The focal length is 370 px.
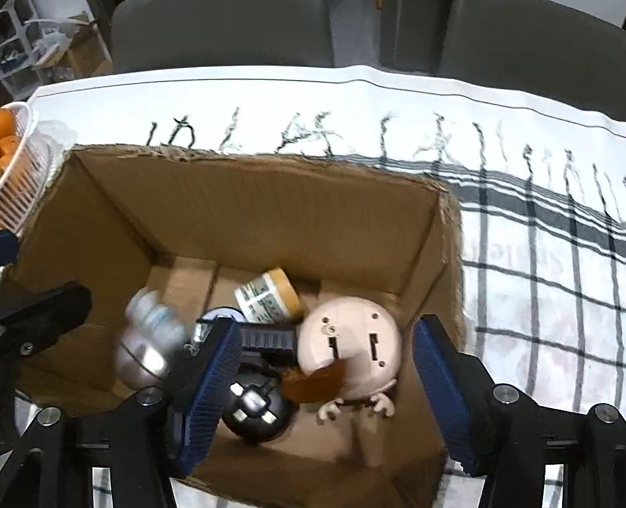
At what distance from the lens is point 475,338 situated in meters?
0.270

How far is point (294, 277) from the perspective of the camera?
0.963 ft

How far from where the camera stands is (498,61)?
0.411m

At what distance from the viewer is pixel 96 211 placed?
0.227m

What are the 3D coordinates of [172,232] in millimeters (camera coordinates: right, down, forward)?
(-109, -15, 270)

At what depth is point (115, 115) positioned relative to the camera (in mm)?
440

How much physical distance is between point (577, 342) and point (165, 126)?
1.670 feet

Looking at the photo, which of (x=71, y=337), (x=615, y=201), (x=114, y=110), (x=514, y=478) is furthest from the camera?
(x=114, y=110)

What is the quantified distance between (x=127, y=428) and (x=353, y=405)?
20.7 cm

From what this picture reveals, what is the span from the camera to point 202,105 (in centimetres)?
42.7

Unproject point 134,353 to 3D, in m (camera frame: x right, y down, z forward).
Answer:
(-0.131, 0.075, 0.238)

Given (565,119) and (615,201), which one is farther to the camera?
(565,119)

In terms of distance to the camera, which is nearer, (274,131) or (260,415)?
(260,415)

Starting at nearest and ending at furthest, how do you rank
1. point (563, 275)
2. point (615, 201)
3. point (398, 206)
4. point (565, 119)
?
point (398, 206)
point (563, 275)
point (615, 201)
point (565, 119)

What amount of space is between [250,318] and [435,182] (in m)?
0.155

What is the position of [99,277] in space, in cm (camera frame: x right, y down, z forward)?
(-16.1, 2.0, 24.2)

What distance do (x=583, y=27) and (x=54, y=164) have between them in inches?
31.46

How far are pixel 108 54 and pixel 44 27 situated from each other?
375 mm

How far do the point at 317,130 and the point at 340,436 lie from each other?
0.305 metres

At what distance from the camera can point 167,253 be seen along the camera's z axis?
31.0 cm

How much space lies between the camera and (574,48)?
1.212 feet

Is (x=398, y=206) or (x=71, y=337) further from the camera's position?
(x=71, y=337)

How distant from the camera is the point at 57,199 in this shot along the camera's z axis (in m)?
0.188
